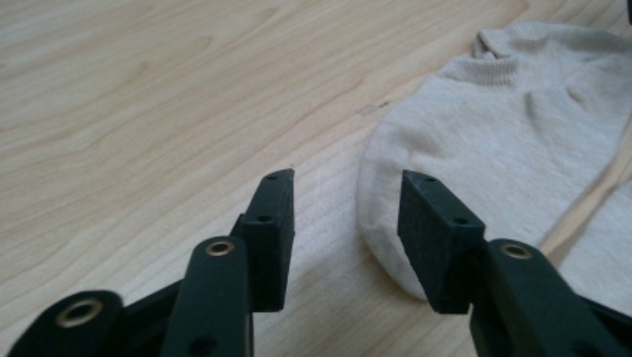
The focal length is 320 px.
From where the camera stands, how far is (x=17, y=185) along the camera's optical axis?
0.15 metres

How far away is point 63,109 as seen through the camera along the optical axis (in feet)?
0.59

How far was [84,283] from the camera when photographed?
0.417 feet

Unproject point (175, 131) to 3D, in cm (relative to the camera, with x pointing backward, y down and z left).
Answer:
(-16.7, -2.4, 7.3)

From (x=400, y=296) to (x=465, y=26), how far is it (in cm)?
17.1

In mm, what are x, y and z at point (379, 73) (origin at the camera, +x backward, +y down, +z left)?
(-180, -59, -35)

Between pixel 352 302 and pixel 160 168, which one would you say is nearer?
pixel 352 302

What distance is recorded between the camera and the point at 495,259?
65 mm

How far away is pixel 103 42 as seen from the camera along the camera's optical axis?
8.39 inches

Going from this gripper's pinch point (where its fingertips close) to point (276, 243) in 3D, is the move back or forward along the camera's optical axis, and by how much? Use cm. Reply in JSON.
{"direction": "back", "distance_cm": 4.0}

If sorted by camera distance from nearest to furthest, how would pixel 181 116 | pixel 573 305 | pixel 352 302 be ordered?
pixel 573 305
pixel 352 302
pixel 181 116

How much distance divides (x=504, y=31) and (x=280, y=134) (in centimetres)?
14.8

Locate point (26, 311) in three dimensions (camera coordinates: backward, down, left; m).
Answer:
(-0.123, 0.051, 0.110)

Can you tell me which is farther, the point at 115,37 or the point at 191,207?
the point at 115,37

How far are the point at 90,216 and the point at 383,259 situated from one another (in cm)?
12.9

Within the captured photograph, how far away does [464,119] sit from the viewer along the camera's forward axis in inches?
6.24

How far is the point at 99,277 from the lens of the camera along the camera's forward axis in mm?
128

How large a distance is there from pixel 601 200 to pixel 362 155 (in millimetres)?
98

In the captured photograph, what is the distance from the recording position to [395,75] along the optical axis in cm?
17.8

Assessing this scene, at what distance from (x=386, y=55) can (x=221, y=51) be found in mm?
101

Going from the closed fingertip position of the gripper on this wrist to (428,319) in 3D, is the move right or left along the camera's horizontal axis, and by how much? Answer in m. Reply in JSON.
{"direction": "right", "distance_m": 0.030}

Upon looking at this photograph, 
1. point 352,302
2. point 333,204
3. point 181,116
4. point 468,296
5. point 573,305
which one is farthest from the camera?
point 181,116

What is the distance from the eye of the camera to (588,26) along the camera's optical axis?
0.624 feet

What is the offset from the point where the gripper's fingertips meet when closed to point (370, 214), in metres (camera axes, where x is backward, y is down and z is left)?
(-0.010, 0.006, -0.011)

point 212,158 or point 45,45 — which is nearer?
point 212,158

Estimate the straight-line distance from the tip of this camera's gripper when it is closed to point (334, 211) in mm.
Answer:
24

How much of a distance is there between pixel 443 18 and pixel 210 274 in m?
0.21
